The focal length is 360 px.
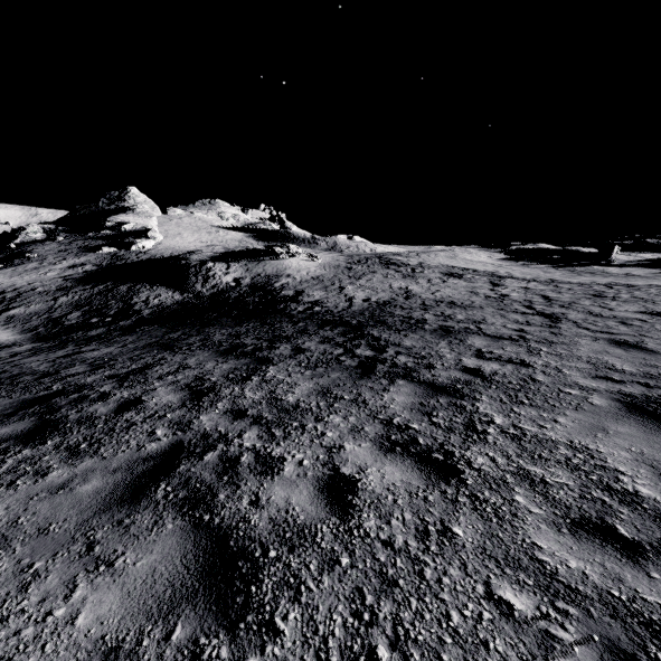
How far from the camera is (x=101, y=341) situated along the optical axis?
13808 millimetres

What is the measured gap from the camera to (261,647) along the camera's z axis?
1.90 metres

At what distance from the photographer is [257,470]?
11.7 feet

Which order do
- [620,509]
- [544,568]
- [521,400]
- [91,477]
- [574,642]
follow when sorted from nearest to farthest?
[574,642] → [544,568] → [620,509] → [91,477] → [521,400]

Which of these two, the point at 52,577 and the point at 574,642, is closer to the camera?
the point at 574,642

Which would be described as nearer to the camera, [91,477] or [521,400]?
[91,477]

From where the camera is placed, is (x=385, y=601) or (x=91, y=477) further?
(x=91, y=477)

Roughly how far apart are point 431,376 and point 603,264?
164ft

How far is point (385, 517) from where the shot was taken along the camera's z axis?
2.85m

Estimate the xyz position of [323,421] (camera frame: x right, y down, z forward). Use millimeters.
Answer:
(-96, 1184, 4654)

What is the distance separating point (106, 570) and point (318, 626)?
60.1 inches

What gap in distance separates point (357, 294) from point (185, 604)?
18842 millimetres

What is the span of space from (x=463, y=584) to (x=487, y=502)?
0.90 metres

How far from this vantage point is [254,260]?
113 feet

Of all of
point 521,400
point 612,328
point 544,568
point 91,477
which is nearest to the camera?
point 544,568

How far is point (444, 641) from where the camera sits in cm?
191

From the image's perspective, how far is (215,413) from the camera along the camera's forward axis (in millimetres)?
5131

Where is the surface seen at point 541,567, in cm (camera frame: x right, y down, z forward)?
(138, 155, 236)

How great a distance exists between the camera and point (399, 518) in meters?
2.84

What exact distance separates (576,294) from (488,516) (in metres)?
17.4

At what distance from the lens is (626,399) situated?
5.02m

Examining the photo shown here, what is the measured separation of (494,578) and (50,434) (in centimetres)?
539

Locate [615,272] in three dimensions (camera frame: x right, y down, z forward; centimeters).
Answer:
(2906, -592, 3728)
